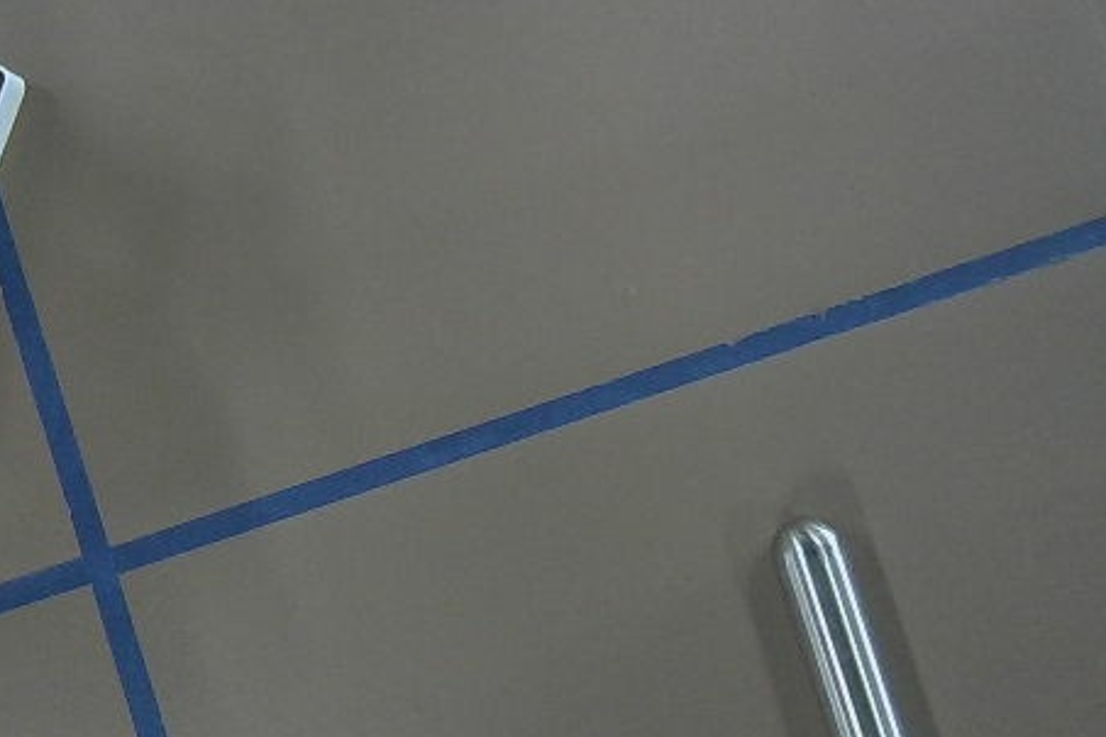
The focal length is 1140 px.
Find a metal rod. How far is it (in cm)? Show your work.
Position in the image: (814, 564)
Opposite edges: (830, 721), (893, 701)
Apparent size = sqrt((893 - 830)**2 + (721 - 701)**2) = 66 px
Real size ~ 2.2 cm
Distance from the camera = focal length * real size / apparent size = 1140 * 2.2 / 66 = 38.0 cm
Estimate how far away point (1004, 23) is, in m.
0.404
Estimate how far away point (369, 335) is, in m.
0.400
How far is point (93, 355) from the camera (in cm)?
40.1
